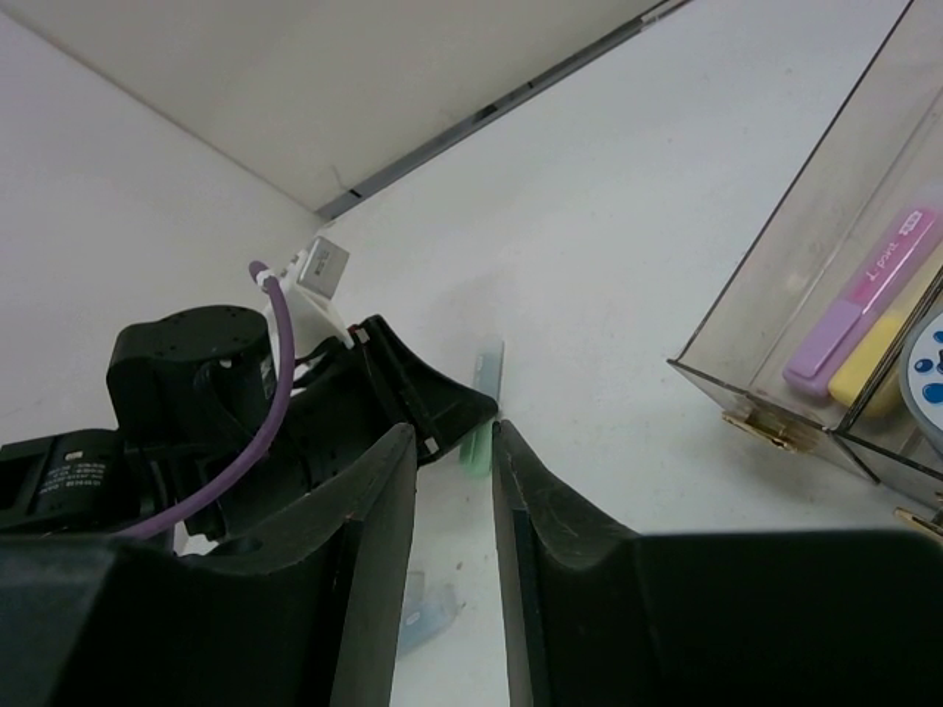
Distance from the claw tips to the green highlighter is estimated at 27.8 centimeters.
Distance from the claw tips to the pink marker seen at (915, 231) is estimated at 25.0 centimeters.
